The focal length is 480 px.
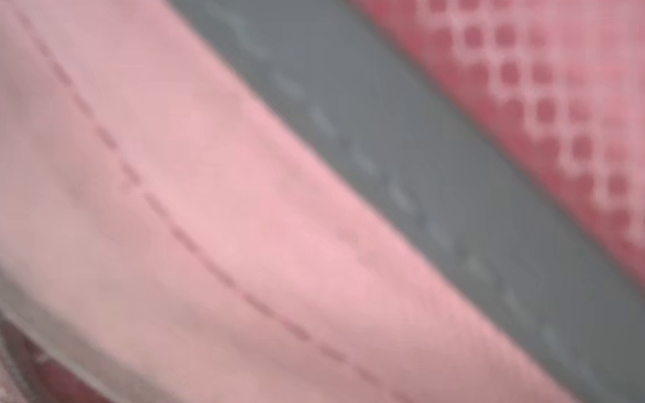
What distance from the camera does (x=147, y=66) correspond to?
0.054 metres

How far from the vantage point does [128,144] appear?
5.5 cm

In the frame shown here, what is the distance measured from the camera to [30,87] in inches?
2.33

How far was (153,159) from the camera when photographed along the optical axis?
0.177 ft

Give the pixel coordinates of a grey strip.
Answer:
(426, 154)

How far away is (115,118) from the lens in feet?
0.181

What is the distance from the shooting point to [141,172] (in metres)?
0.054

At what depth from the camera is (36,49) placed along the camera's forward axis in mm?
58

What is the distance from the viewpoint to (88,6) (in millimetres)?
55
